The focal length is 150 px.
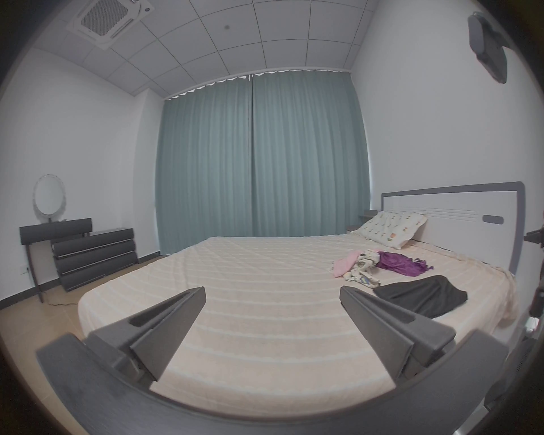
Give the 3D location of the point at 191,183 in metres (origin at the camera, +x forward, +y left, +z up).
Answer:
(2.011, 1.195, 0.505)

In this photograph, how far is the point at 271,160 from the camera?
187.6 cm

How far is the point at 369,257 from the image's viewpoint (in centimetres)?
59.5

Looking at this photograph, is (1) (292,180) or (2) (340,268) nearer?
(2) (340,268)

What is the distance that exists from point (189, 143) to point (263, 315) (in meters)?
2.47

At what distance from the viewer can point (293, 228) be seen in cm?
192.2

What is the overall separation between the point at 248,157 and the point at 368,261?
5.989ft

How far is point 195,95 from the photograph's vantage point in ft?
6.21

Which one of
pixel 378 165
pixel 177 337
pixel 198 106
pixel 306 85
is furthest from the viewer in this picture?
pixel 198 106

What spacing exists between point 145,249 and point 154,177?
1.21 metres

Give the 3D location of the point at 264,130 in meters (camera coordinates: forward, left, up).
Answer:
(1.848, 0.096, 1.209)

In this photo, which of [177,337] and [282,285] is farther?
[282,285]

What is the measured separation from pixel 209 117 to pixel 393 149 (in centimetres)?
249.8

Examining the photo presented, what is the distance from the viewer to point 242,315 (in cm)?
42.0

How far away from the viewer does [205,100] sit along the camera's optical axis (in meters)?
1.88

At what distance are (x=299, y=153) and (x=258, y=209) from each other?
0.93 m

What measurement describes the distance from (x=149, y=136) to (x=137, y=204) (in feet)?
3.83

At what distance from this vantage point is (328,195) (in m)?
1.84

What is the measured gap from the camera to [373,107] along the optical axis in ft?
4.45

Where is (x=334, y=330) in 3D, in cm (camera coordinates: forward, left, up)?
(32.9, -17.7, -31.8)

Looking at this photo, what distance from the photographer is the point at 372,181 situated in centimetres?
168.4

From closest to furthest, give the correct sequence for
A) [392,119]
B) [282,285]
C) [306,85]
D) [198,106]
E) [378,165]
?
[282,285] → [392,119] → [378,165] → [306,85] → [198,106]

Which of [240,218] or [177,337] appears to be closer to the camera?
[177,337]
